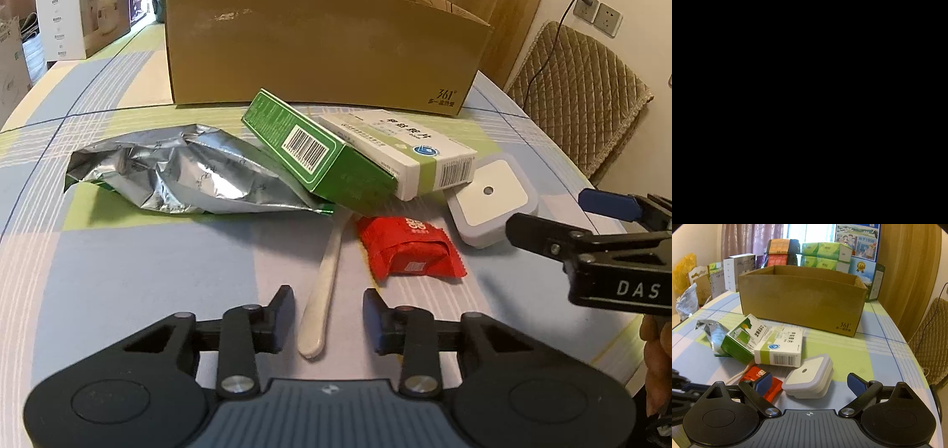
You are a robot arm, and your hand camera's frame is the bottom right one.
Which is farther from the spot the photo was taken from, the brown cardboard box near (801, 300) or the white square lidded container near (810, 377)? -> the brown cardboard box
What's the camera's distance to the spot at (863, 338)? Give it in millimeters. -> 316 millimeters
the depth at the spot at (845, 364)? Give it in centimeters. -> 24 centimeters
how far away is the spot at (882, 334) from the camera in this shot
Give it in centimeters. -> 34 centimeters
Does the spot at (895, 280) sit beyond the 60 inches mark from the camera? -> nope
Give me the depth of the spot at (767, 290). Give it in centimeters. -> 29 centimeters
